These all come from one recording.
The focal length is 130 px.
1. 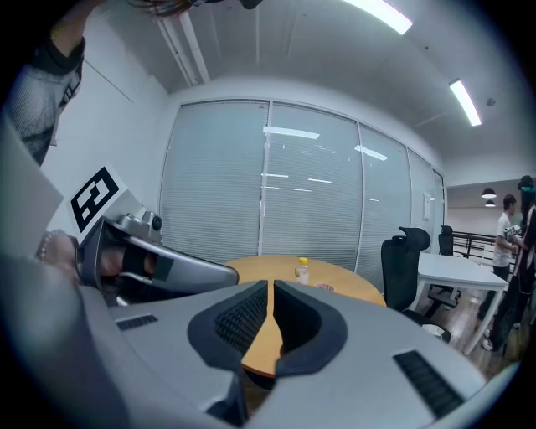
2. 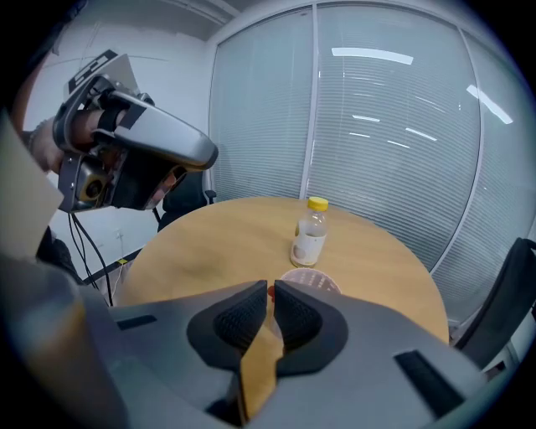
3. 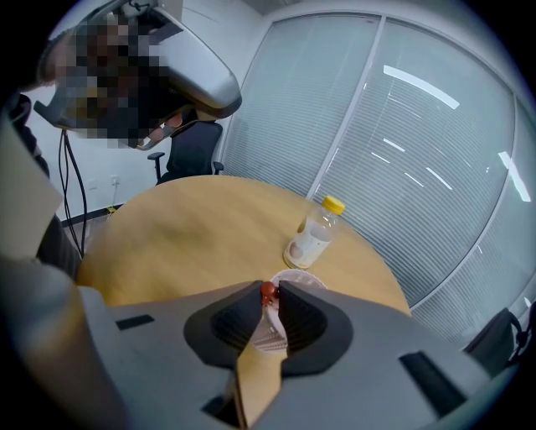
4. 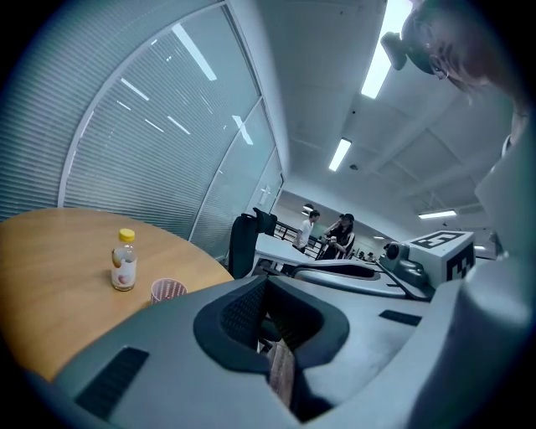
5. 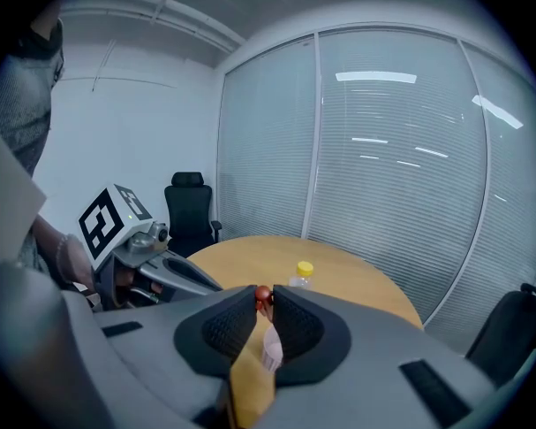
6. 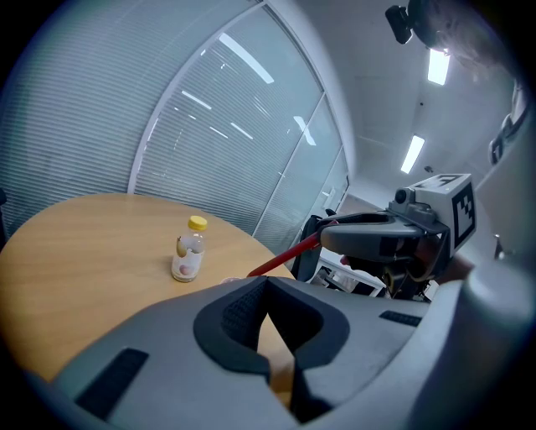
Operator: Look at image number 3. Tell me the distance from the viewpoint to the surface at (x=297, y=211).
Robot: ~57 cm.
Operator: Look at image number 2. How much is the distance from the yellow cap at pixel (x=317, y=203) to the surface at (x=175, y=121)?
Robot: ~24 cm.
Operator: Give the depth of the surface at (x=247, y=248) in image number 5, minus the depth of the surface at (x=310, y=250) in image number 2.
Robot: 45 cm.
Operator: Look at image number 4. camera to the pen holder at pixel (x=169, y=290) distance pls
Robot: ~25 cm.
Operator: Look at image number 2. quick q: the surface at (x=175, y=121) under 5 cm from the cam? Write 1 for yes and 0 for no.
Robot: 0
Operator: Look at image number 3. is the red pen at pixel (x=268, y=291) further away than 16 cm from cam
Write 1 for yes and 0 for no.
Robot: 0
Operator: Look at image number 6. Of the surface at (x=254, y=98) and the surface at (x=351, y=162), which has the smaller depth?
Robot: The surface at (x=254, y=98).
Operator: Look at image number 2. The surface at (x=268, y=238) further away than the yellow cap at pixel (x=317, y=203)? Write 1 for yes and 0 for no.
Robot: 1
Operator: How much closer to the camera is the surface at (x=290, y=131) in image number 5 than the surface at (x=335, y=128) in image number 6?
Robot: 68 cm.
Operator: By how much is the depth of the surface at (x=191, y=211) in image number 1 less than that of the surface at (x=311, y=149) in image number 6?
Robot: 25 cm.
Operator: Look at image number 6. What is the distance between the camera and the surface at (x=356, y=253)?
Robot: ~10 cm.
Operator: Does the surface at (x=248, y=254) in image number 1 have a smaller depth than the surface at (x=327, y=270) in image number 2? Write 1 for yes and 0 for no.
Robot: 0
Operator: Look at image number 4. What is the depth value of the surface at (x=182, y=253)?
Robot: ~56 cm.
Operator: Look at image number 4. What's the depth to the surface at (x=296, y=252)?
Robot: ~177 cm.
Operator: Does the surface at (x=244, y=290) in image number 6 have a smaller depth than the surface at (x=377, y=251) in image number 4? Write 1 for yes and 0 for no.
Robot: 1
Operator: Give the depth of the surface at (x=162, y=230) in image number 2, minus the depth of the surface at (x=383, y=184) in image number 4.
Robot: -280 cm.
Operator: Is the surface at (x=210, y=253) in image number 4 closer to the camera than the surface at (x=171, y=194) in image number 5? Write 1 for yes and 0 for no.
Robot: 0
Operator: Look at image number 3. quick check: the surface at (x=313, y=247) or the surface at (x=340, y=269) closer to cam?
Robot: The surface at (x=313, y=247).
